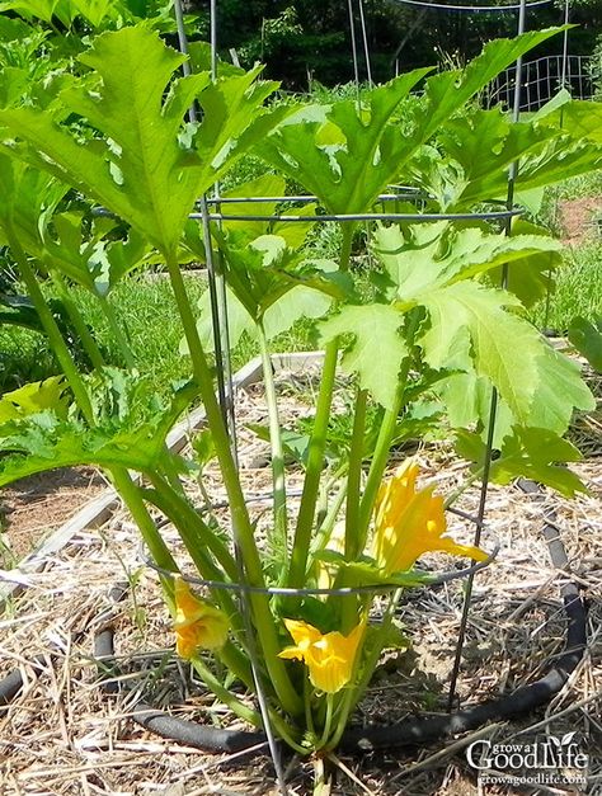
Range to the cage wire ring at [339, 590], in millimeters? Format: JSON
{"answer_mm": 1369}

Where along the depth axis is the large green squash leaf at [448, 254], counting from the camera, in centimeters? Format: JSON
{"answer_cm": 133.1}

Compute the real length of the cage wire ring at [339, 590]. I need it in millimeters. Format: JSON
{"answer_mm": 325}

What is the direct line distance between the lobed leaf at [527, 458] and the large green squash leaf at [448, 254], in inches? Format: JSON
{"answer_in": 11.7}

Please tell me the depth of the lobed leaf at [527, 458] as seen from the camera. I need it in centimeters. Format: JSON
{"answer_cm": 153.2}

